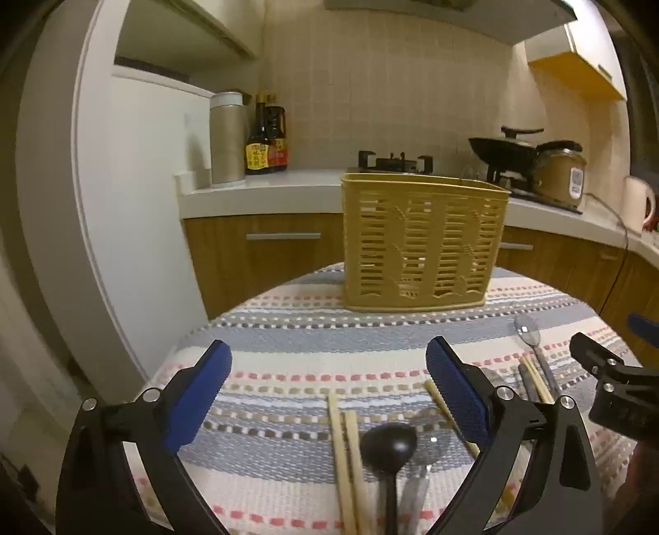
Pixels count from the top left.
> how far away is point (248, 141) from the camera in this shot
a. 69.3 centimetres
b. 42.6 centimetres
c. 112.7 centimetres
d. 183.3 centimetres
a.
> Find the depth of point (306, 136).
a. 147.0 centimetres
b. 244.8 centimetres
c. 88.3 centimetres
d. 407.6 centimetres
c.
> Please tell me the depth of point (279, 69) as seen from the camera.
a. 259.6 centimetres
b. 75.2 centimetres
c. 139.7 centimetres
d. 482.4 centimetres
b.
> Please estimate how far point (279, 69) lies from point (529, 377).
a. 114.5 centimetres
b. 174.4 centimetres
a.
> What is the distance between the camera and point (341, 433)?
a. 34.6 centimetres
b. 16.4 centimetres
b.
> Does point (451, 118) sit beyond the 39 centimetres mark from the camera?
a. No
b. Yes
b.
